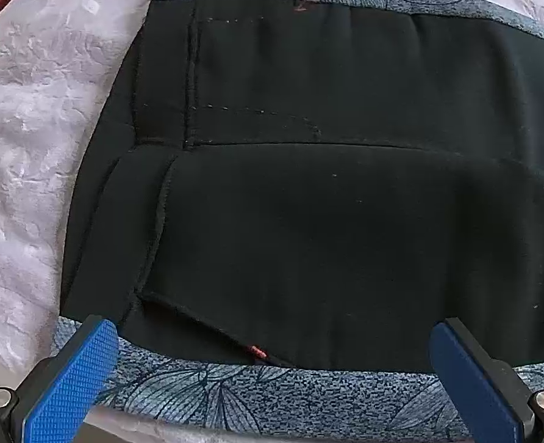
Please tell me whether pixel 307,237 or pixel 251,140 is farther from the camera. I think pixel 251,140.
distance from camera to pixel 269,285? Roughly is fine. Somewhere near 19cm.
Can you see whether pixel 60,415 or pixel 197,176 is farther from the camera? That's pixel 197,176.
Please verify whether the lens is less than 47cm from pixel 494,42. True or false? true
